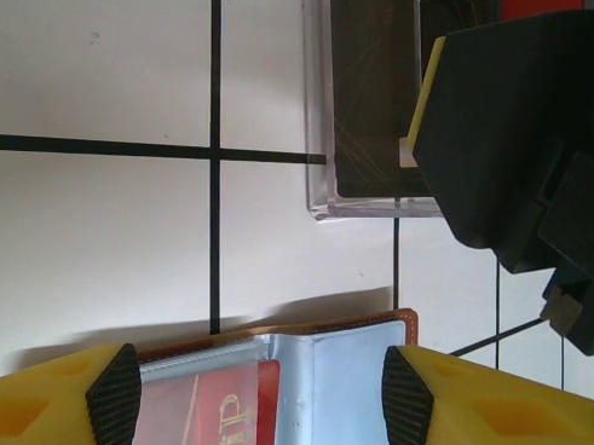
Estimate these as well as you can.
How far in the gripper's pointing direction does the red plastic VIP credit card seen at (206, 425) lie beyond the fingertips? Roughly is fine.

3cm in the pointing direction.

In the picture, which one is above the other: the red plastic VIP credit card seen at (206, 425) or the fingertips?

The fingertips appear above the red plastic VIP credit card seen at (206, 425) in the picture.

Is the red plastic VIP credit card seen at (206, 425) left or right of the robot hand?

Left, judging by the image.

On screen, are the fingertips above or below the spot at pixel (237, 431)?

The fingertips appear above the spot at pixel (237, 431) in the picture.

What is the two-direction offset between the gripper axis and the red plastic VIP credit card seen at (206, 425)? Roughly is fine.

Go 2cm left and 6cm down.

